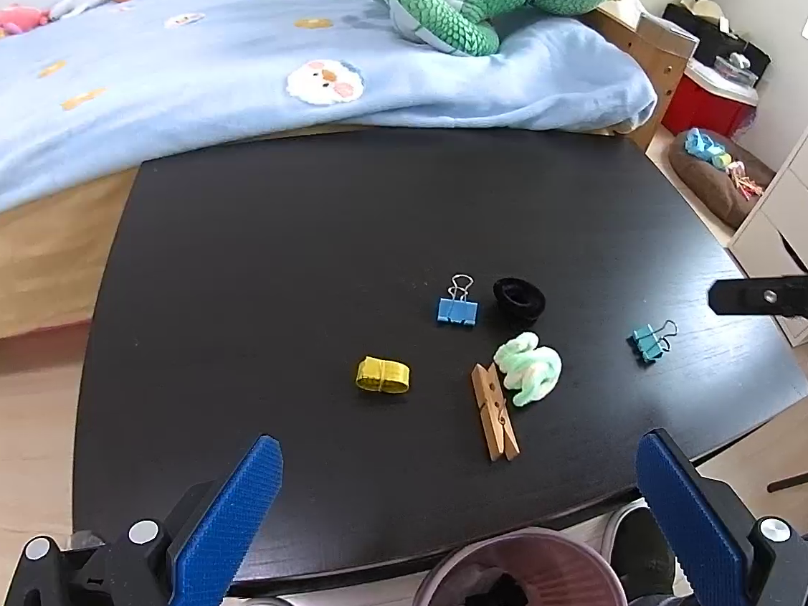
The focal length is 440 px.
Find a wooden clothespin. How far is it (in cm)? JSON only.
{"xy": [493, 413], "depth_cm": 24.8}
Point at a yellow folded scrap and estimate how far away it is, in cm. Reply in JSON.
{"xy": [383, 375], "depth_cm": 24.6}
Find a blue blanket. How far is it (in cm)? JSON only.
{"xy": [167, 67], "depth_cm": 41.6}
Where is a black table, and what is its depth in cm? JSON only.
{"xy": [310, 232], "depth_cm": 32.7}
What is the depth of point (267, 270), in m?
0.30
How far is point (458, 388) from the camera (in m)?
0.27
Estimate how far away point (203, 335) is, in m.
0.26
